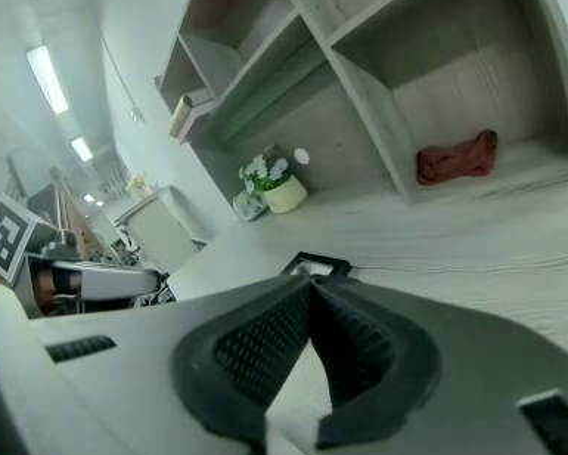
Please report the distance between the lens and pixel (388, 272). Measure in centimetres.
25.6 centimetres
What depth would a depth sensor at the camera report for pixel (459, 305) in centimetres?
16.9 centimetres
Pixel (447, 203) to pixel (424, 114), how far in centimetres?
17.2 centimetres
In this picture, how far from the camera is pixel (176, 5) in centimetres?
48.9 centimetres
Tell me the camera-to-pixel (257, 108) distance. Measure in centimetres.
55.5 centimetres
